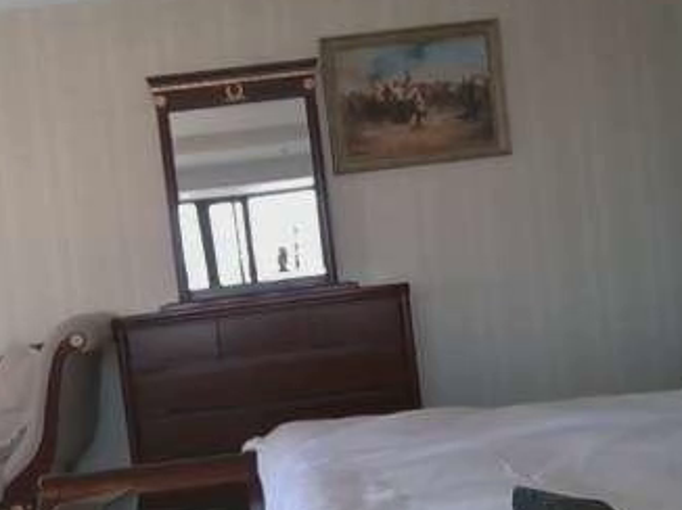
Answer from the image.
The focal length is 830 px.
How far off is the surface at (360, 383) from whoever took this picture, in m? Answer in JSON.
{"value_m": 3.20}
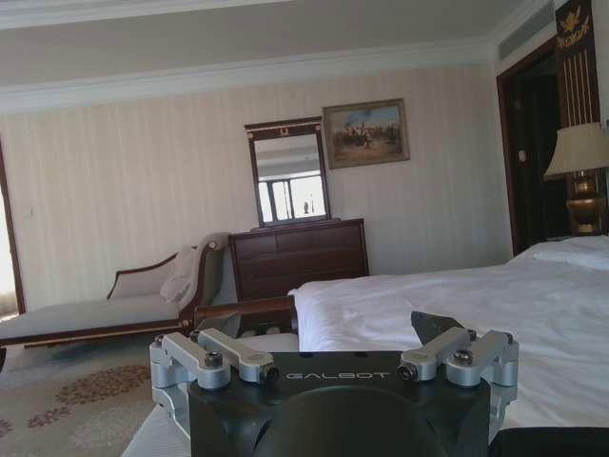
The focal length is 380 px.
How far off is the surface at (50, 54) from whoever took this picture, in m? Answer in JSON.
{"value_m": 2.96}
